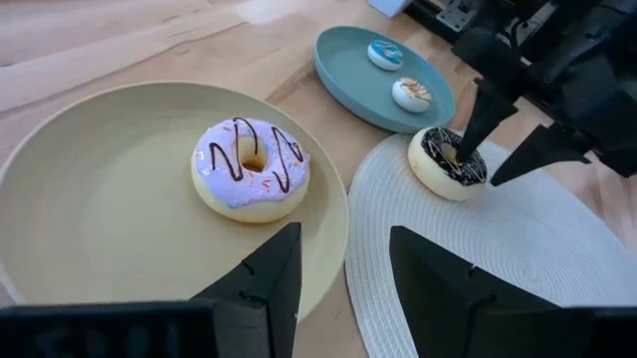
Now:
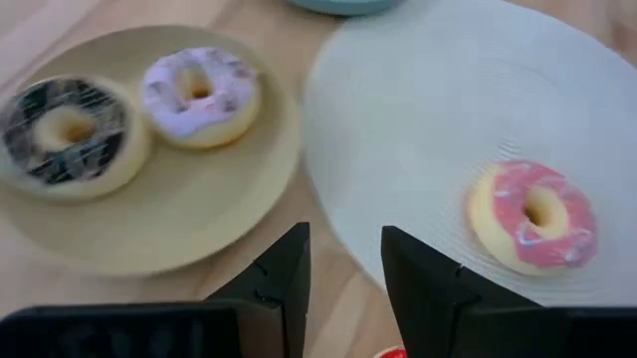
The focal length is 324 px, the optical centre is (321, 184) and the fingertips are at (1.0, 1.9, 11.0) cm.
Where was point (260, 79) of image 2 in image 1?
[310, 166]
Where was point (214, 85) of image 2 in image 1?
[270, 161]
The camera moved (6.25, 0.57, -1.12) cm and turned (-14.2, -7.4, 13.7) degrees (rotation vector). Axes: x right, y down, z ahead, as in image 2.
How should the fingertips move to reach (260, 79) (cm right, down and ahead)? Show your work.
In image 1: (310, 166)
Lens distortion: small
Corrected for the turn = (310, 166) rotated by (14.2, 7.4, -13.7) degrees = (338, 81)
Disparity in x = 338 - 260 = 78 px
Pixels from centre = 338 - 321 = 17 px
Depth = (focal length · move right - pixels from centre · move ahead) / disparity = (324 · 6.25 - 17 · (-1.12)) / 78 = (2025 - (-19.04)) / 78 = 2044.04 / 78 = 26.2 cm
Right of the camera = (x - centre x) · depth / focal length = (260 - 321) · 26.2 / 324 = -4.9 cm
Down from the camera = (y - centre y) · depth / focal length = (79 - 184) · 26.2 / 324 = -8.5 cm
From the fingertips = (right, down, depth) - fingertips = (-4.9, -8.5, 26.2) - (1.0, 1.9, 11.0) = (-5.9, -10.4, 15.2) cm
If I closed now, would that point be between the fingertips? no
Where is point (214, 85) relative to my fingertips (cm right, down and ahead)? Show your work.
In image 1: (270, 161)
Lens distortion: small
Corrected for the turn = (270, 161) rotated by (14.2, 7.4, -13.7) degrees = (297, 87)
Disparity in x = 297 - 214 = 83 px
Pixels from centre = 297 - 321 = -24 px
Depth = (focal length · move right - pixels from centre · move ahead) / disparity = (324 · 6.25 - (-24) · (-1.12)) / 83 = (2025 - 26.88) / 83 = 1998.12 / 83 = 24.1 cm
Right of the camera ≈ -8.0 cm
Down from the camera ≈ -7.5 cm
From the fingertips = (right, down, depth) - fingertips = (-8.0, -7.5, 24.1) - (1.0, 1.9, 11.0) = (-9.0, -9.4, 13.1) cm
If I closed now, would that point be between the fingertips? no
